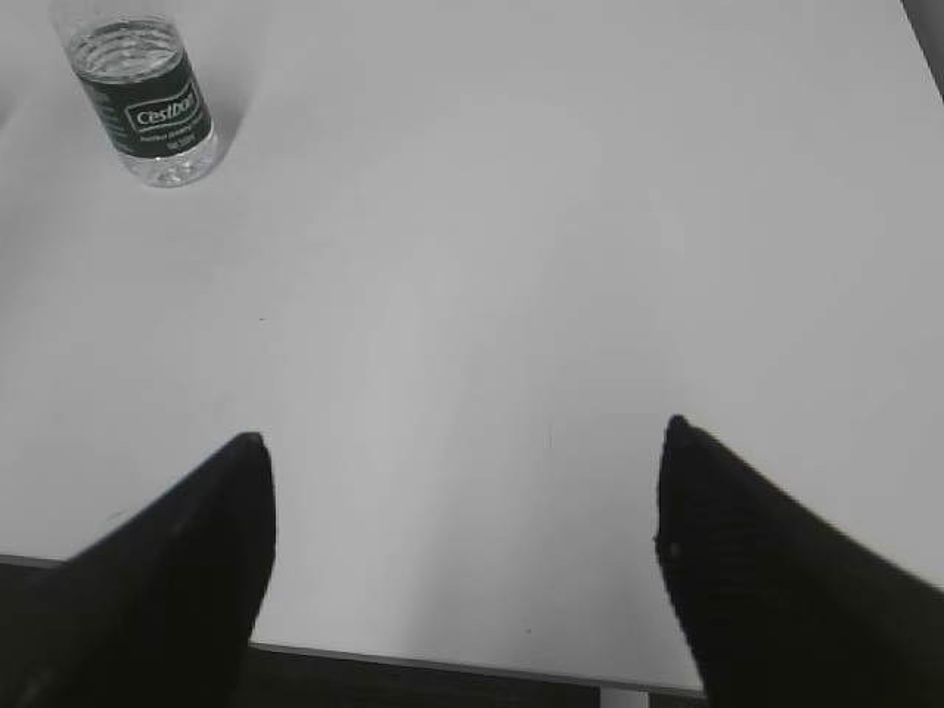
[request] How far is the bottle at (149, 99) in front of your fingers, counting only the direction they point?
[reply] About 32.3 centimeters
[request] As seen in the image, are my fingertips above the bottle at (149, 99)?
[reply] No
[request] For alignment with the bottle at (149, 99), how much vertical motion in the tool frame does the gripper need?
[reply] Up by 2.1 centimeters
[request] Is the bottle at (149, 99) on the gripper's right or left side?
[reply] Left
